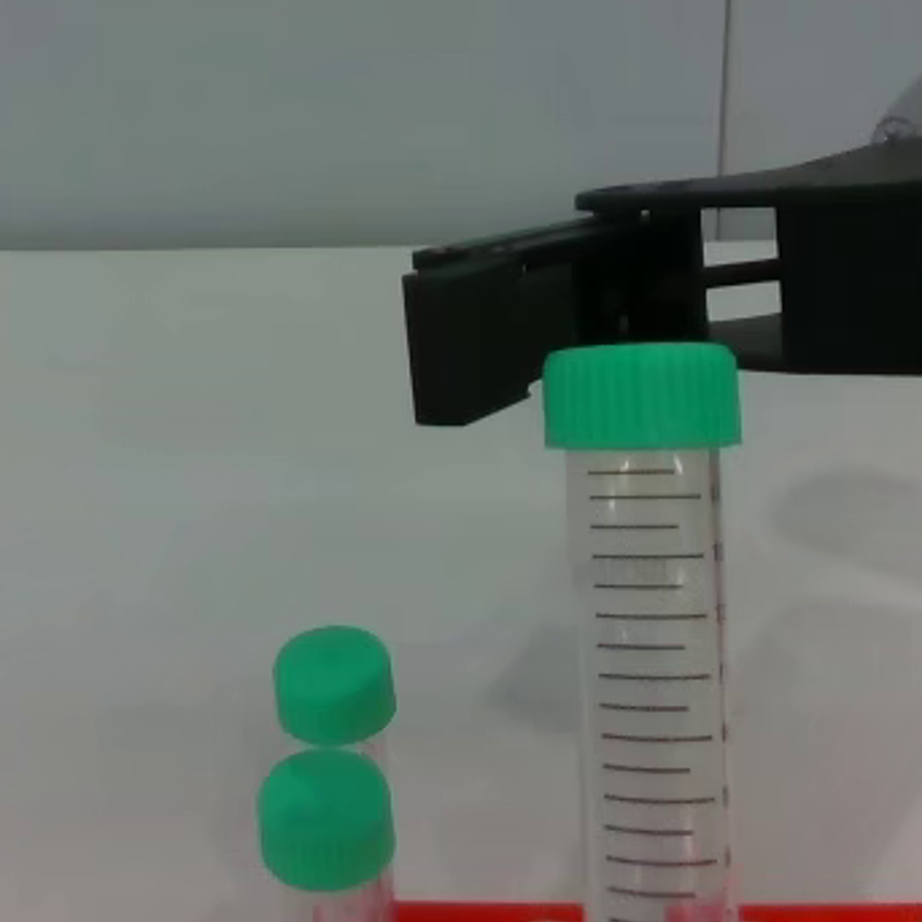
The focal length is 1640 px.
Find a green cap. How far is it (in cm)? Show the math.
Location: (327, 828)
Endpoints: (327, 750), (327, 890)
Size in pixels = 890 - 750 = 140 px
Physical size: about 2.2 cm
Distance = focal length * physical size / size in pixels = 1640 * 2.2 / 140 = 25.8 cm
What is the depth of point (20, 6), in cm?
80.0
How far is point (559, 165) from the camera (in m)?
0.794
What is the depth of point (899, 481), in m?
0.565
